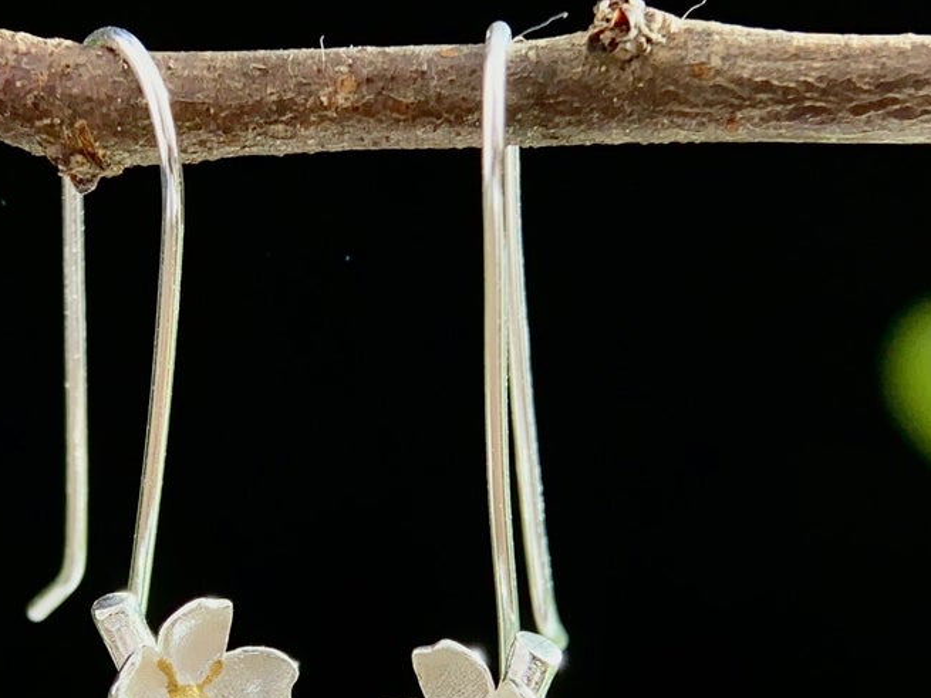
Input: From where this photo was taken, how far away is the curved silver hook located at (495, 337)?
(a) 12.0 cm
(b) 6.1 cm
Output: (a)
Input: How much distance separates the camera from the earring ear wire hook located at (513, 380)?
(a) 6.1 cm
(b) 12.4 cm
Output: (b)
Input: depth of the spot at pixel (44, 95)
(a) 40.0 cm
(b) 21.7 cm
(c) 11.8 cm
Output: (c)
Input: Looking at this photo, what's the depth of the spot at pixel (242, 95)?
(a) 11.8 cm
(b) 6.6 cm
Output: (a)
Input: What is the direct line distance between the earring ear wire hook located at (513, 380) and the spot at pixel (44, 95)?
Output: 2.1 cm
